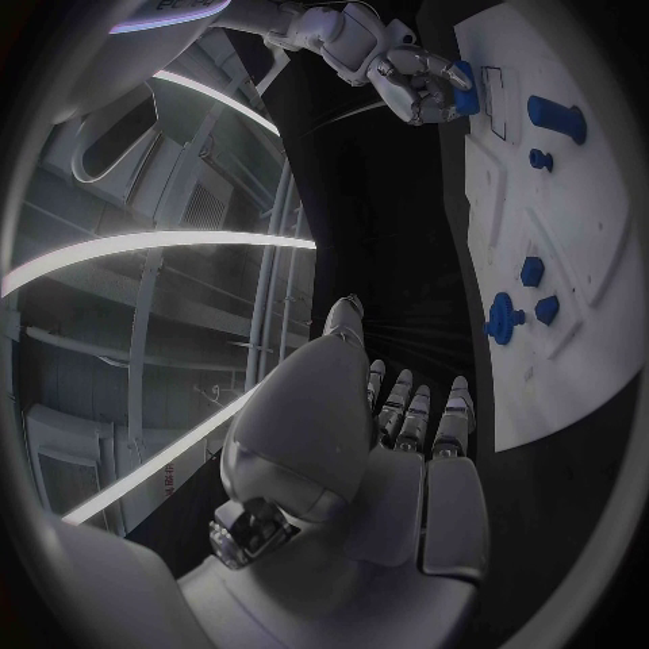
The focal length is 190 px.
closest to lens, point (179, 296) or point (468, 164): Point (468, 164).
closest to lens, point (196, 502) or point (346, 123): Point (196, 502).
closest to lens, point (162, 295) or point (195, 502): Point (195, 502).
